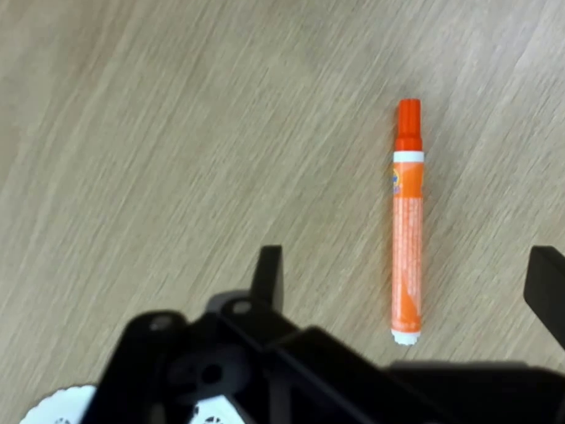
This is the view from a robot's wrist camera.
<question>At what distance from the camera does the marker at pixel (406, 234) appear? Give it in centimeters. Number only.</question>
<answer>23.3</answer>
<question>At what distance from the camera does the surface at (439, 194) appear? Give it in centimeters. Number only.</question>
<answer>24.4</answer>
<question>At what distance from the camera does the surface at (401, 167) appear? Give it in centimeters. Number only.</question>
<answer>23.2</answer>
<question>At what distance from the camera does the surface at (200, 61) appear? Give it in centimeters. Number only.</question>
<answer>26.2</answer>
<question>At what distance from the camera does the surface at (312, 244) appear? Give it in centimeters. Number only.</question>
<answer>25.7</answer>
